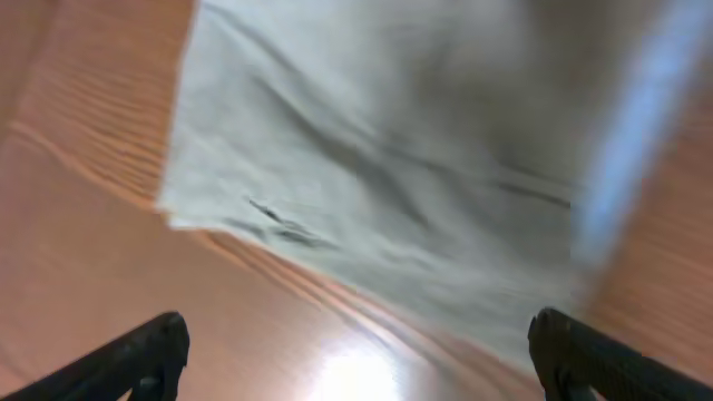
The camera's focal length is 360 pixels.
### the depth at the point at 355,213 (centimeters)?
That's 25.0 centimeters.

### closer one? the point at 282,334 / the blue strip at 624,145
The blue strip at 624,145 is closer to the camera.

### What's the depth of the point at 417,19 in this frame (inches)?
9.3 inches.

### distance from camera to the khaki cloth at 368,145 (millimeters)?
Estimated at 244 millimeters.

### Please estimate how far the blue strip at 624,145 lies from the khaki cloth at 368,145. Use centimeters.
~15.6 centimeters

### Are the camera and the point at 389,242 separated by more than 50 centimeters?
nope

